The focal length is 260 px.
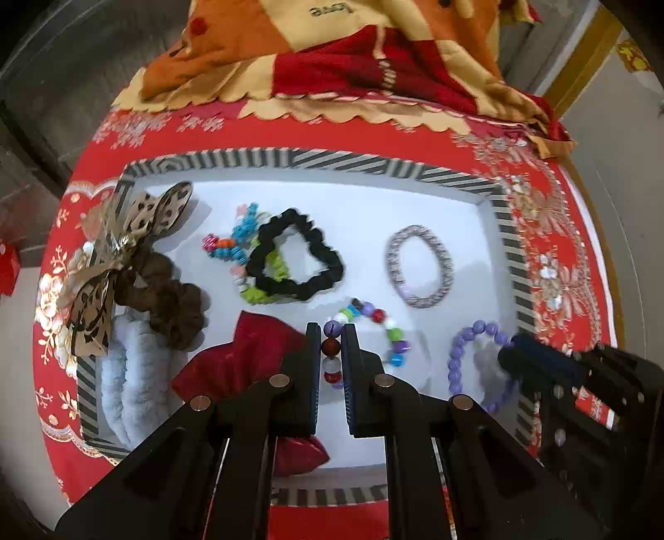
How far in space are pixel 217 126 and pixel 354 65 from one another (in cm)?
17.5

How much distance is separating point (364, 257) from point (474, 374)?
4.99 inches

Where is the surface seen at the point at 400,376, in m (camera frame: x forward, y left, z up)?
(0.160, -0.049, -0.072)

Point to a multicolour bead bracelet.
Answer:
[376,317]

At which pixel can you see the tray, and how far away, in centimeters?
[315, 160], 17.6 centimeters

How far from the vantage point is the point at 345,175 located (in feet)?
0.63

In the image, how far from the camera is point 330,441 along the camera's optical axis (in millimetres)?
143

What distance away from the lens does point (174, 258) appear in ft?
0.56

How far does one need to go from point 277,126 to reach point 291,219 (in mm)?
125

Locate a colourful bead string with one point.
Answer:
(233, 245)

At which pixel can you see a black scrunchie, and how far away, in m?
(299, 258), 0.179 m

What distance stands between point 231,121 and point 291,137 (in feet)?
0.24

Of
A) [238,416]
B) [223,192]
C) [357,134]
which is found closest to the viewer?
[238,416]

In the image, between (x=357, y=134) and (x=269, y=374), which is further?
(x=357, y=134)

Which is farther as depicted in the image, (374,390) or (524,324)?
(524,324)

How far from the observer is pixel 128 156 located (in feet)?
0.66

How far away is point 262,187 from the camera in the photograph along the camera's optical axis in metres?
0.19

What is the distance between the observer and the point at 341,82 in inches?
9.38

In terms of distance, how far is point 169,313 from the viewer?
0.447ft

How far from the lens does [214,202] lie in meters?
0.19

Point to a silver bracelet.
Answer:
(419,266)

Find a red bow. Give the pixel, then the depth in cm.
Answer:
(248, 353), 13.7 cm

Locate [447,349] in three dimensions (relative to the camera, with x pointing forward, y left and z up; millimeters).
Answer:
(169, -88, -58)
